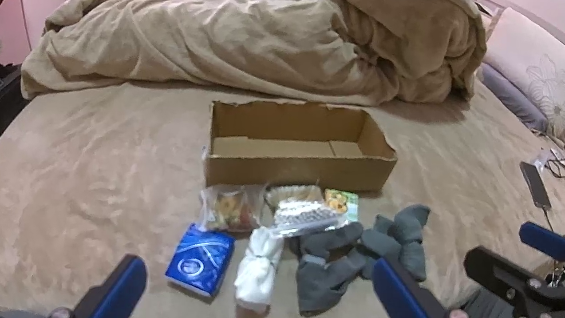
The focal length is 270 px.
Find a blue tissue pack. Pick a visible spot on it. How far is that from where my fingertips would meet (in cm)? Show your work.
Where the fingertips would meet: at (257, 254), depth: about 13.1 cm
Blue tissue pack: at (201, 257), depth: about 28.2 cm
Forward = object depth - fingertip depth = 28.2 - 13.1 = 15.1 cm
Right of the fingertips: about -6.0 cm
Down from the fingertips: about 4.5 cm
Total distance = sqrt(forward^2 + right^2 + down^2) = sqrt(15.1^2 + (-6.0)^2 + 4.5^2) = 16.9 cm
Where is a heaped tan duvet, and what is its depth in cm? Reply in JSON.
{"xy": [310, 30], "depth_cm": 47.3}
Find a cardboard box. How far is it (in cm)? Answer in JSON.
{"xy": [260, 141], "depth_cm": 43.4}
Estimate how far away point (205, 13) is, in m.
0.504
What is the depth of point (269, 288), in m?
0.255
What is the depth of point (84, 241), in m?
0.296
